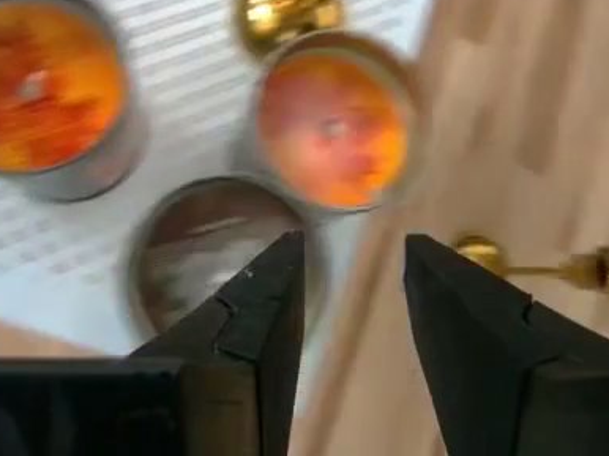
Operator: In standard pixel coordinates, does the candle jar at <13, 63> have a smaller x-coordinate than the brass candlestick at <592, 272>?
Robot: yes
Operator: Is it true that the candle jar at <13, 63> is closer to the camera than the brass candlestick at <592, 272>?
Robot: yes
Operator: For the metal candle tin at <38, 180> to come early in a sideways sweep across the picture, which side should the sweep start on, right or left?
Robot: left
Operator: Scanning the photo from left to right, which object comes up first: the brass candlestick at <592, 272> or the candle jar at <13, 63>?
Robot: the candle jar
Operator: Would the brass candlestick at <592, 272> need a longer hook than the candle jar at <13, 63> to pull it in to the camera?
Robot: yes
